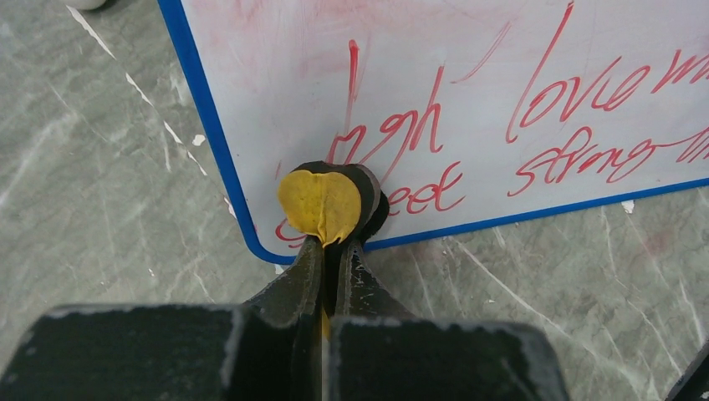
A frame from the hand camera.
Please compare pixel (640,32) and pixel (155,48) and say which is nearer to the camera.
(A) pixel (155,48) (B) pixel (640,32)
B
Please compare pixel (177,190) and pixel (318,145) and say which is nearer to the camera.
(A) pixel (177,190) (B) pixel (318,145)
B
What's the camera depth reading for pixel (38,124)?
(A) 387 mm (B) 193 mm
B
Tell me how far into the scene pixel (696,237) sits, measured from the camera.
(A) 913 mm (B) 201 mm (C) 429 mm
B
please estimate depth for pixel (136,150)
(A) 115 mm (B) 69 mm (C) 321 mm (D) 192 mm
D
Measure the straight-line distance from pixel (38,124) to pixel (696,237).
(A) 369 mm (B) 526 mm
A
